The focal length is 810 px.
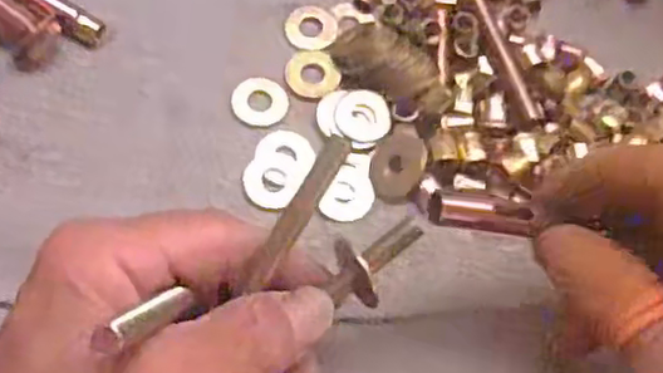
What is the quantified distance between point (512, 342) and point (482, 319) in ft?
0.04

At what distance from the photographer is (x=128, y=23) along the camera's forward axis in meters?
0.30

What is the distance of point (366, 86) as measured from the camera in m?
0.30

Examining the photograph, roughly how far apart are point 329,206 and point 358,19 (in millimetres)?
81

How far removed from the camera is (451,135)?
11.13 inches

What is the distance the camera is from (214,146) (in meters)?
0.28

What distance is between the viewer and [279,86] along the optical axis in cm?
29.7

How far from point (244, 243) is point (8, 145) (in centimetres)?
10.4

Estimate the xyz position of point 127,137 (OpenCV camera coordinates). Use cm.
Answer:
(-7.2, -1.7, 28.2)

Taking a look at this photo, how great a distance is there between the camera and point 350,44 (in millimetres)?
306

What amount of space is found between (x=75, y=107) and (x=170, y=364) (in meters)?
0.13

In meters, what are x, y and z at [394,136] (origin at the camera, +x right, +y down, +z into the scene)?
(0.022, -0.018, 0.289)

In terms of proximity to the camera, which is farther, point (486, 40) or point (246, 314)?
point (486, 40)

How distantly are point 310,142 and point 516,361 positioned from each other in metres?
0.10

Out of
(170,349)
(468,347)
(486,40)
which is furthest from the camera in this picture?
(486,40)

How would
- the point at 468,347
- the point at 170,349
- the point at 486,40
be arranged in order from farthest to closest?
the point at 486,40, the point at 468,347, the point at 170,349

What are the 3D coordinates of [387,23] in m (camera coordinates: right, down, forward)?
(0.021, -0.062, 0.308)

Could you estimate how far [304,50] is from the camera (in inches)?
11.99

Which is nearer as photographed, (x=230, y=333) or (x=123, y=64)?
(x=230, y=333)

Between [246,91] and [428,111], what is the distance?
6.6cm

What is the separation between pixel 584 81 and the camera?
1.022 feet

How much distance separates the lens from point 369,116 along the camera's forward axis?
0.29 metres
